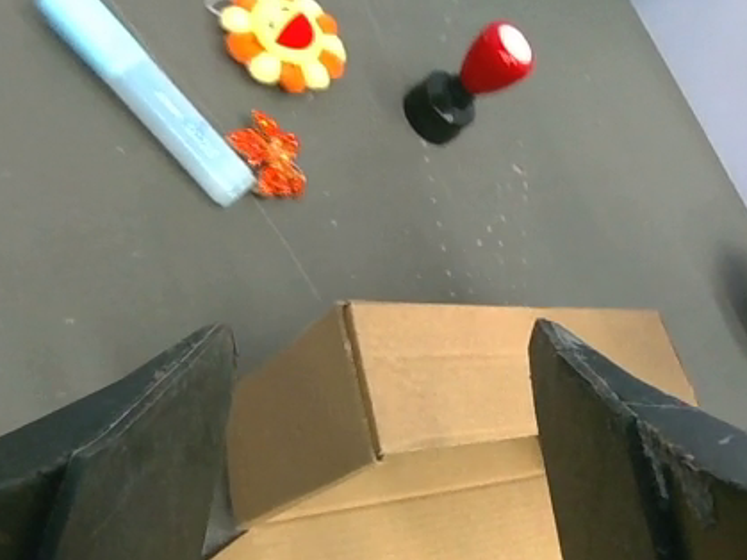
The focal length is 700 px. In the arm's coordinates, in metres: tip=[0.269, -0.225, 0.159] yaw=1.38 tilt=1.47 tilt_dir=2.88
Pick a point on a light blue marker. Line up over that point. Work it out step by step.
Light blue marker: pixel (70, 4)
Where the gripper would land: (152, 485)
Gap right in the image ~ -0.079 m
Gap up in the image ~ 0.180 m
Image right, in the arm's axes = (cos(yaw), sin(yaw)) = (cos(1.38), sin(1.38)) = (0.190, 0.982)
Image up, in the arm's axes = (-sin(yaw), cos(yaw)) = (-0.982, 0.190)
Move = gap right * image right + gap up * image up = -0.079 * (0.190, 0.982) + 0.180 * (-0.982, 0.190) = (-0.192, -0.043) m
Goal = tip + move = (0.269, -0.225) + (-0.192, -0.043) = (0.077, -0.268) m
Distance to move = sqrt((-0.192)**2 + (-0.043)**2) = 0.197 m
Lined up to begin with (within 0.02 m)? 0.197 >= 0.02, so no
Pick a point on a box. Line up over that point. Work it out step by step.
Box: pixel (398, 551)
Where the gripper would land: (152, 485)
Gap right in the image ~ 0.109 m
Gap up in the image ~ -0.011 m
Image right, in the arm's axes = (cos(yaw), sin(yaw)) = (cos(1.38), sin(1.38)) = (0.190, 0.982)
Image up, in the arm's axes = (-sin(yaw), cos(yaw)) = (-0.982, 0.190)
Move = gap right * image right + gap up * image up = 0.109 * (0.190, 0.982) + (-0.011) * (-0.982, 0.190) = (0.032, 0.105) m
Goal = tip + move = (0.269, -0.225) + (0.032, 0.105) = (0.301, -0.120) m
Distance to move = sqrt(0.032**2 + 0.105**2) = 0.110 m
Lined up to begin with (within 0.02 m)? 0.110 >= 0.02, so no
